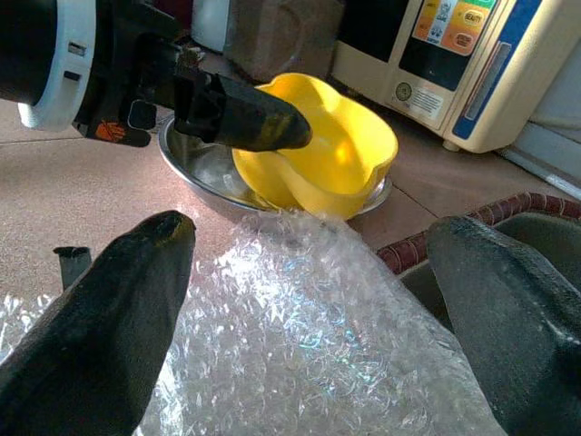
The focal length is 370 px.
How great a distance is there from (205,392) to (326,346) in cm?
4.4

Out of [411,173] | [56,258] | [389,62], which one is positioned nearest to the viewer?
[56,258]

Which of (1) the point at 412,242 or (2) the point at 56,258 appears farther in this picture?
(1) the point at 412,242

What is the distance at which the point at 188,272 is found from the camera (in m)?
0.096

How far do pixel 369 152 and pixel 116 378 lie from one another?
0.740 ft

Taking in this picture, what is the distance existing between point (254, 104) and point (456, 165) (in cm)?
27.4

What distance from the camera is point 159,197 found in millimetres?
235

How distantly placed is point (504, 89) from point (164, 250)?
0.348 meters

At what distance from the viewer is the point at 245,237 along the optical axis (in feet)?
0.539

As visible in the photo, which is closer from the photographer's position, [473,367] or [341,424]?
[473,367]

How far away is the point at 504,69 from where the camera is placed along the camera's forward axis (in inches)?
12.44

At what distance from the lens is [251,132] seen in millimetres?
177

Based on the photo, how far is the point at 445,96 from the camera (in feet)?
1.174

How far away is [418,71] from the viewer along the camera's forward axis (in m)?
0.372

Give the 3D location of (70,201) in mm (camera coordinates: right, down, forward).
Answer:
(-132, -8, 216)

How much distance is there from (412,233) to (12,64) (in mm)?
239

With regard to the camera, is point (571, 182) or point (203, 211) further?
point (571, 182)

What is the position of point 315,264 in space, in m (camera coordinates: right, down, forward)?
(0.011, 0.022, 0.155)

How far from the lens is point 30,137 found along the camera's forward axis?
264 mm

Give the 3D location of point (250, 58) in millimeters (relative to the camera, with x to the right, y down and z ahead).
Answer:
(-47, -182, 422)

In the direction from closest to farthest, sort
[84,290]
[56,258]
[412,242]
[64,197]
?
1. [84,290]
2. [56,258]
3. [64,197]
4. [412,242]

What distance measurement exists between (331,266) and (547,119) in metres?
0.419

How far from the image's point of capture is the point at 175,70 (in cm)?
14.6
